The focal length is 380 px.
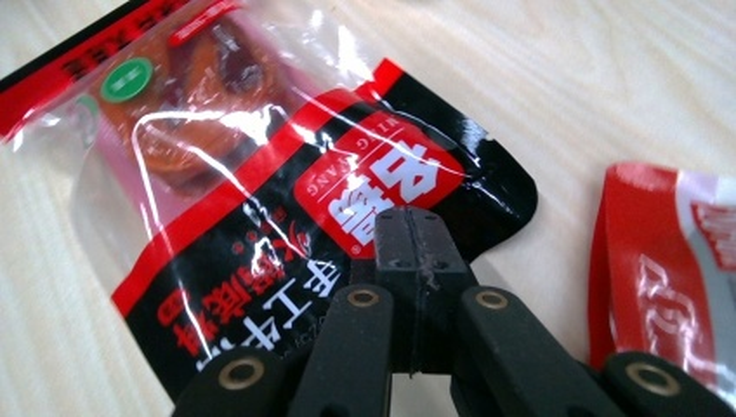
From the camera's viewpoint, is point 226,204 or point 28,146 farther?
point 28,146

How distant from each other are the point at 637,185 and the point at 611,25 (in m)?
0.069

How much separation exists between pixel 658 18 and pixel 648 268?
0.333 ft

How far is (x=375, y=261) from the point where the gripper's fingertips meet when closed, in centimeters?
3.5

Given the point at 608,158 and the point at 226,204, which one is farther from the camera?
the point at 608,158

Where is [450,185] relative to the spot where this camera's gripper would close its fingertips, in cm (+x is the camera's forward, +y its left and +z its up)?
(-1.7, -1.2, 1.2)

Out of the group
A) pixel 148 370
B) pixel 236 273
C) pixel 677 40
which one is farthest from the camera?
pixel 677 40

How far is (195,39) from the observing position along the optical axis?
13.2cm

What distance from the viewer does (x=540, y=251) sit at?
0.114 metres

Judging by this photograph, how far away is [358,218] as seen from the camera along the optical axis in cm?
9.2

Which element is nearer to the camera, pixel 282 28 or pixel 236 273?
pixel 236 273

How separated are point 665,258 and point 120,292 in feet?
0.506

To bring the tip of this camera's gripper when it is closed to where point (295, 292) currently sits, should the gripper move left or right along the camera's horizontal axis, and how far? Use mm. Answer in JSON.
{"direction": "left", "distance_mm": 26}

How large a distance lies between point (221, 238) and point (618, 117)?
13.1cm

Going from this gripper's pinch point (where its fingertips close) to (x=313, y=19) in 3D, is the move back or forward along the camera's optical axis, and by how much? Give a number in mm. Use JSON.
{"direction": "forward", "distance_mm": 39}

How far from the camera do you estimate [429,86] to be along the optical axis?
0.136m

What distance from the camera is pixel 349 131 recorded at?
4.40 inches

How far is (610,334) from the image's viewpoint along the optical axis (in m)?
0.095

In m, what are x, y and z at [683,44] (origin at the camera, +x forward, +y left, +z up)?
(0.134, -0.113, 0.059)

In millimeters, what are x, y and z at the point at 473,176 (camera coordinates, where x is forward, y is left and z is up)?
(96, -27, 8)

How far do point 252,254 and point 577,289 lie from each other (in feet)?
0.300

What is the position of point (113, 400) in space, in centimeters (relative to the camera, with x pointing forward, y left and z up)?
(10.9, 7.4, -5.6)

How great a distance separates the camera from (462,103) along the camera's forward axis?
13.3 centimetres

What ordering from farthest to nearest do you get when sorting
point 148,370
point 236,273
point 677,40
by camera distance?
1. point 677,40
2. point 148,370
3. point 236,273

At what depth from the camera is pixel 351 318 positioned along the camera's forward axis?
63 millimetres

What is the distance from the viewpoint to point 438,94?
13.5cm

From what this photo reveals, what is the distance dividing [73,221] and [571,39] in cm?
19.0
